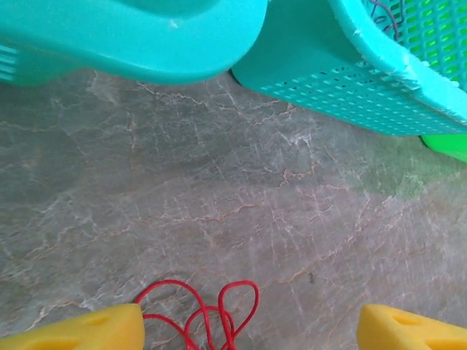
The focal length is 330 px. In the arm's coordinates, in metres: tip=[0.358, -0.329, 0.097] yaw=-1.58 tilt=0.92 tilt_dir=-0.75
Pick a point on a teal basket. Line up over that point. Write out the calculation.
Teal basket: pixel (322, 55)
Where the gripper would land: (139, 296)
Offset right in the image ≈ 0.049 m
Offset up in the image ≈ 0.106 m
Image right, in the arm's axes = (cos(yaw), sin(yaw)) = (cos(-1.58), sin(-1.58)) = (-0.009, -1.000)
Image up, in the arm's axes = (-sin(yaw), cos(yaw)) = (1.000, -0.009)
Move = offset right × image right + offset up × image up = 0.049 × (-0.009, -1.000) + 0.106 × (1.000, -0.009) = (0.106, -0.050) m
Goal = tip + move = (0.358, -0.329) + (0.106, -0.050) = (0.464, -0.379) m
Distance to move = √(0.106² + (-0.050)²) = 0.117 m
Lined up already (within 0.02 m)? 0.117 ≥ 0.02, so no
